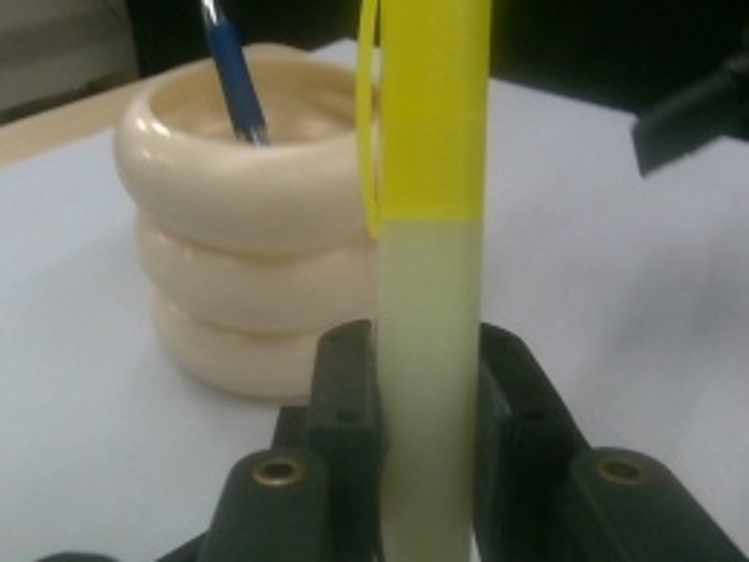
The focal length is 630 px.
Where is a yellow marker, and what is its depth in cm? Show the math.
Position in the image: (427, 347)
Opposite edges: (376, 332), (480, 336)
Apparent size = sqrt((480 - 376)**2 + (336 - 332)**2) = 104 px
Real size ~ 1.5 cm
Distance = focal length * real size / apparent size = 630 * 1.5 / 104 = 9.1 cm
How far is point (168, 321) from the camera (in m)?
0.231
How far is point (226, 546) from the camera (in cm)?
6.0
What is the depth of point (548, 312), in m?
0.285
